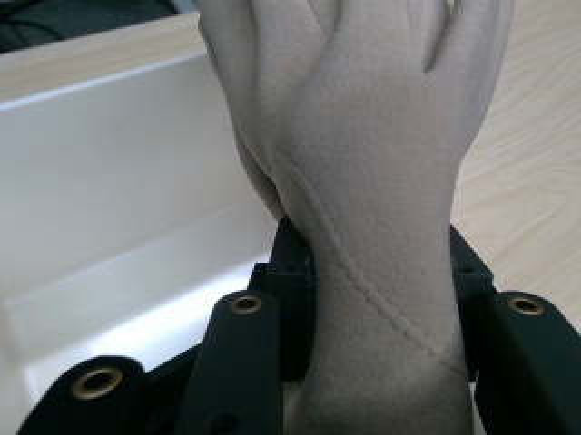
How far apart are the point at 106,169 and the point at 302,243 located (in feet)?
0.613

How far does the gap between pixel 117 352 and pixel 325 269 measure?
0.235m

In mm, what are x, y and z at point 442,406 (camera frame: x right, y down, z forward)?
(27, 34, 69)

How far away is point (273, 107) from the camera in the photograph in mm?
94

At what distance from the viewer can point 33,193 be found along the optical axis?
227 millimetres

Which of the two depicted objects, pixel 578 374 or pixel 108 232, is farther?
pixel 108 232

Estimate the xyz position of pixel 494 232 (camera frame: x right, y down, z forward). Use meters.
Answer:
(0.178, 0.013, 0.328)

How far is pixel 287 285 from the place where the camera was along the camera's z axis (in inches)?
3.09

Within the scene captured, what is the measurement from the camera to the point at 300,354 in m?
0.081

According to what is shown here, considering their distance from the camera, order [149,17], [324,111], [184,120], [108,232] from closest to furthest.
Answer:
1. [324,111]
2. [184,120]
3. [108,232]
4. [149,17]

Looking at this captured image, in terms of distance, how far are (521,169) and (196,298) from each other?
1.046 feet

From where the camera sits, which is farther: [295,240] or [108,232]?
[108,232]

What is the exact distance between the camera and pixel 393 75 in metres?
0.087

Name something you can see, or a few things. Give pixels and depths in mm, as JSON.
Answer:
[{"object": "glove", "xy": [378, 182], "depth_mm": 80}]

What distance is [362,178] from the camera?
81 millimetres

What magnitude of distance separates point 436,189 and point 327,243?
0.084 feet

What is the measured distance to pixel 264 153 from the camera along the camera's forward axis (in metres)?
0.098

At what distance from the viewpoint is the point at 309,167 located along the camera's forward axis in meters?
0.084
